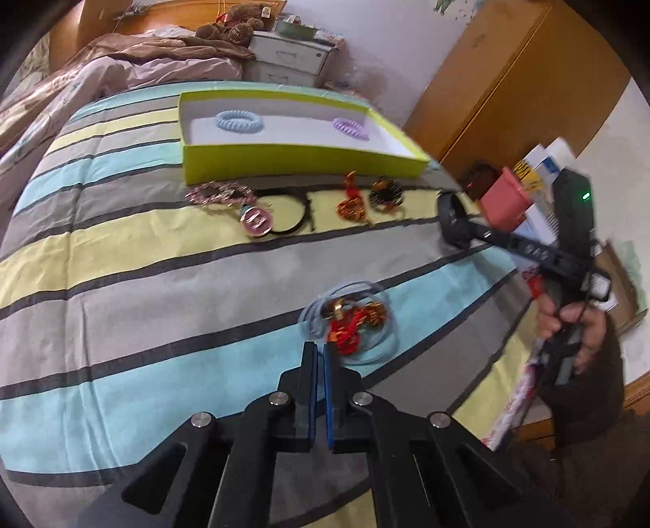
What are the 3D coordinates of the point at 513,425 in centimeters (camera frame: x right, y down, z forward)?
(16.5, 12.2, 14.2)

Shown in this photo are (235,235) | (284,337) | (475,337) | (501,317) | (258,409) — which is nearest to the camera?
(258,409)

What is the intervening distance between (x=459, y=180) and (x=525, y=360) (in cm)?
97.0

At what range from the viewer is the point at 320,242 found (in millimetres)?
176

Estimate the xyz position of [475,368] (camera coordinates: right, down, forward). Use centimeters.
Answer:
(12.3, 6.8, 16.5)

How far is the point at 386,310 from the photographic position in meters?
0.16

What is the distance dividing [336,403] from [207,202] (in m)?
0.15

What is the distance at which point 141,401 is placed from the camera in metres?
0.08

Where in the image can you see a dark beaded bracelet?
(386,195)

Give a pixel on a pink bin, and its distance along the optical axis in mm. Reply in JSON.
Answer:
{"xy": [506, 195], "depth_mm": 735}

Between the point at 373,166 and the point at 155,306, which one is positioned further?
the point at 373,166

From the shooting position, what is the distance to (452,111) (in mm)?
794

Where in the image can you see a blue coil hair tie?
[239, 121]

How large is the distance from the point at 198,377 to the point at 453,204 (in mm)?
250

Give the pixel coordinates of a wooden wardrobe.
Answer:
(500,81)

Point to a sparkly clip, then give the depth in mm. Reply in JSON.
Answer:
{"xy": [217, 195], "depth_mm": 156}

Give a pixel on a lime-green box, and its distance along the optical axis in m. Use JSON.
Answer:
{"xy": [284, 161], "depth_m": 0.185}

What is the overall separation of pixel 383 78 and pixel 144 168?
168.0cm

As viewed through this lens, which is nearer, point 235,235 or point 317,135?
point 235,235

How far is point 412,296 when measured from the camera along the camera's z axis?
0.18 meters

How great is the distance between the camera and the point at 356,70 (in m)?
1.12

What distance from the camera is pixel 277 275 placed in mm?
149

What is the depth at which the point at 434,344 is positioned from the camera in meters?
0.16
